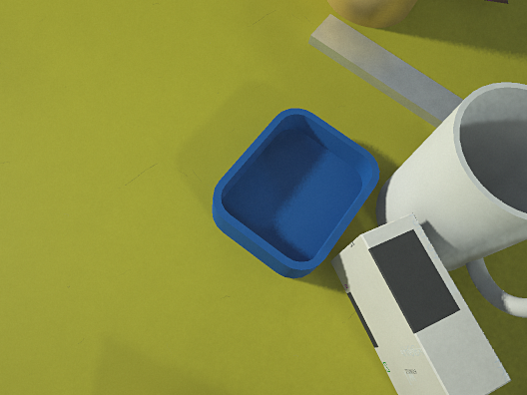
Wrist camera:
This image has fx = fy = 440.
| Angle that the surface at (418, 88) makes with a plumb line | 90 deg |
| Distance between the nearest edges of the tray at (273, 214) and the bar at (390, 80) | 6.5 centimetres |
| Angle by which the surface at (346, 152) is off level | 90 deg |
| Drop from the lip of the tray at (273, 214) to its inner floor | 1.8 centimetres |
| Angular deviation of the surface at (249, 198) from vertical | 90 deg |
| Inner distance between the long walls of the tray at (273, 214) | 6.7 centimetres |
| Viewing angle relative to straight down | 24 deg |
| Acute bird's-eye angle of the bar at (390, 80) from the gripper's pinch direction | 39 deg |
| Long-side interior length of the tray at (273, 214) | 8.4 centimetres |
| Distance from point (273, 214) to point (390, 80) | 13.7 centimetres |
